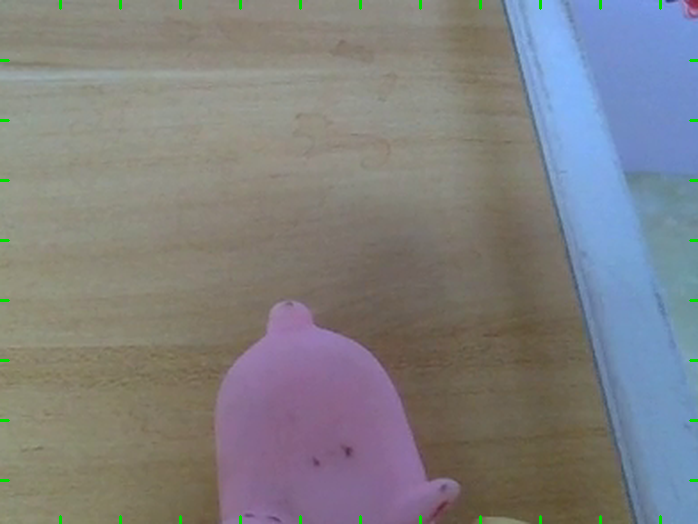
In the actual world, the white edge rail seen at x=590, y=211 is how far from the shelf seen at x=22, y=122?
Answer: About 12.1 cm.
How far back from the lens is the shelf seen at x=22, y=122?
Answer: About 15.3 cm.
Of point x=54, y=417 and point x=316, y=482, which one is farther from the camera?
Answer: Point x=54, y=417.
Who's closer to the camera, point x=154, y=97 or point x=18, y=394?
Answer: Point x=18, y=394.
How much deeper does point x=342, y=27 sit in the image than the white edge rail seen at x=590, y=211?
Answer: About 5.5 cm.
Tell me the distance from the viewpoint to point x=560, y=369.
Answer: About 13.1 cm.
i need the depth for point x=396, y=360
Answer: About 13.0 cm.
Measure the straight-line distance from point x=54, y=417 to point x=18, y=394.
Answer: About 0.8 cm.
